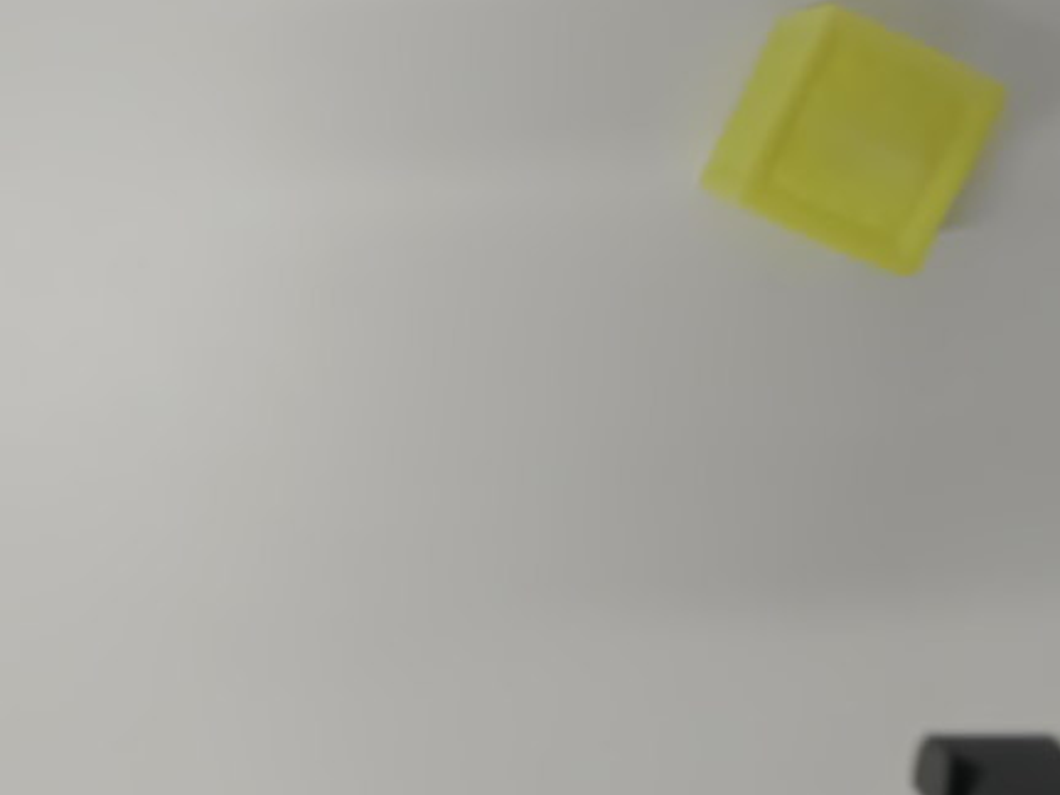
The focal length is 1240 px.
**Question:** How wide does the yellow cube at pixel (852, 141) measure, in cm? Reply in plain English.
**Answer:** A gripper closing on the yellow cube at pixel (852, 141) needs an opening of about 6.3 cm.

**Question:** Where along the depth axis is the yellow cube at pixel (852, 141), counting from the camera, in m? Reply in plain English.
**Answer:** From where the picture was taken, the yellow cube at pixel (852, 141) is about 0.329 m away.

